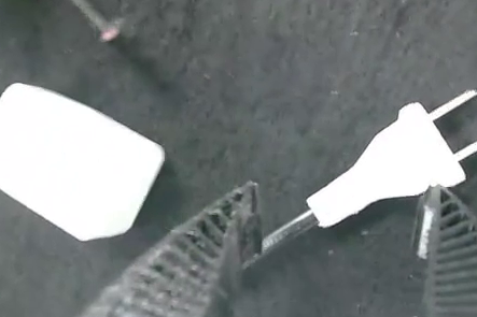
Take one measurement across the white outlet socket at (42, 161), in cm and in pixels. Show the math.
Actual size ≈ 3.3 cm
Edges: (20, 202), (76, 101)
Size in the image = √((76 − 20)² + (202 − 101)²) = 115 px
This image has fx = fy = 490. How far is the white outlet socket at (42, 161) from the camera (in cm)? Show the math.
Distance = focal length × actual size ÷ size in the image = 490 × 3.3 ÷ 115 = 14.1 cm
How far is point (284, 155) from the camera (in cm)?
14.7
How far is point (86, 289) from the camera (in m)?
0.156
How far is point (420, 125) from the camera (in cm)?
13.1
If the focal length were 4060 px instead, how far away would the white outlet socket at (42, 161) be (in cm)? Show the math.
Distance = focal length × actual size ÷ size in the image = 4060 × 3.3 ÷ 115 = 116.5 cm
